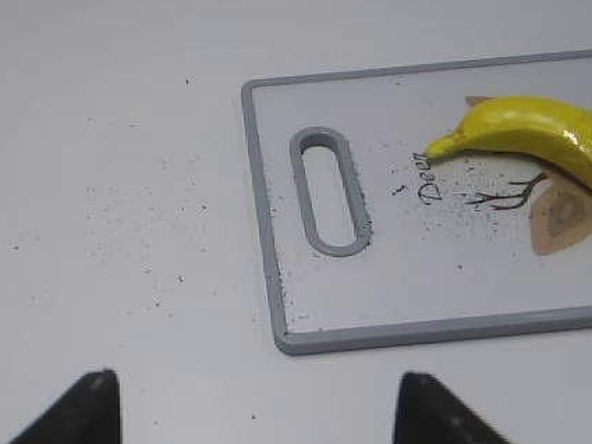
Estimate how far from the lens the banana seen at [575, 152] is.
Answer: Approx. 43.8 centimetres.
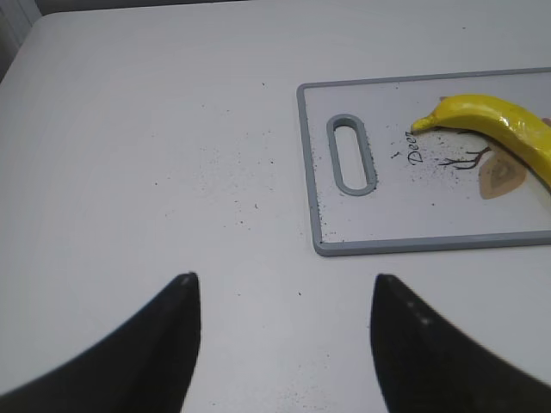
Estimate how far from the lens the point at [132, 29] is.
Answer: Approx. 59.5 centimetres.
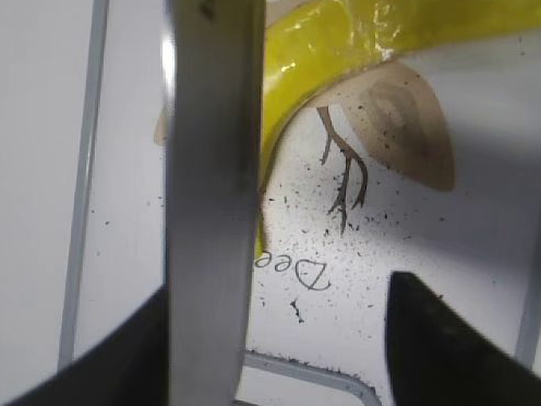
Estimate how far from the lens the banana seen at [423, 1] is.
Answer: Approx. 19.3 centimetres.
